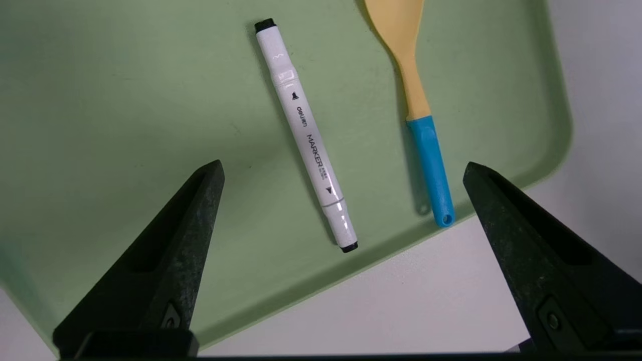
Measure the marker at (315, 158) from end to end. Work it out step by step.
Physical span ≈ 15.2 cm
Edge pixels: (263, 20), (350, 250)
Span in pixels = √((350 - 263)² + (250 - 20)²) = 246 px
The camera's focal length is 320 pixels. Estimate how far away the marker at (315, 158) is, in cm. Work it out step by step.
Distance from the camera = focal length · physical span / span in pixels = 320 · 15.2 / 246 = 19.8 cm
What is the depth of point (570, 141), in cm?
23.8
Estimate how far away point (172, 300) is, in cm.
7.8
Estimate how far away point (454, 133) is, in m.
0.230
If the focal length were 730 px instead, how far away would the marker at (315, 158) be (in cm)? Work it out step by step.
Distance from the camera = focal length · physical span / span in pixels = 730 · 15.2 / 246 = 45.1 cm
